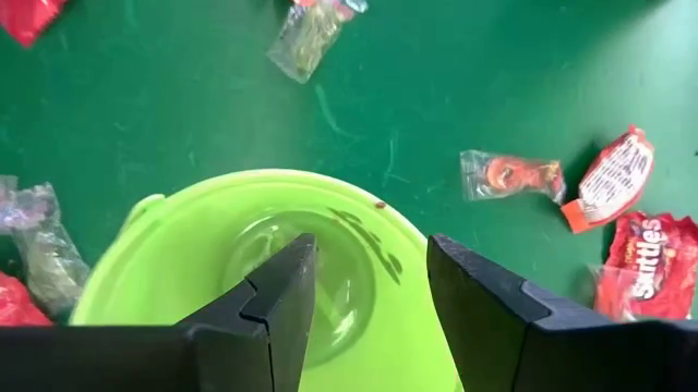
[request] If an outpainting tool extended the scene outward past the green cup at 200,234, away from the red candy at 646,284, which border would grow, left or right?
A: left
B: right
[reply] A: left
[request] If the camera were pointing due north, would the red candy at 646,284 be east or west of the green cup at 200,234?
A: east
B: west
[reply] A: east
